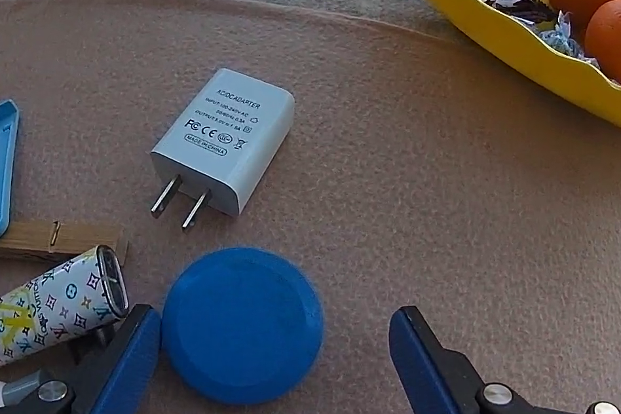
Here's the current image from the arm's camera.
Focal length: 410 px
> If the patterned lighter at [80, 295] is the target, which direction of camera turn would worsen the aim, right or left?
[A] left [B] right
[B]
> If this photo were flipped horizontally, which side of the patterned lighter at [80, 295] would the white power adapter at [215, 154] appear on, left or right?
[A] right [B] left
[B]
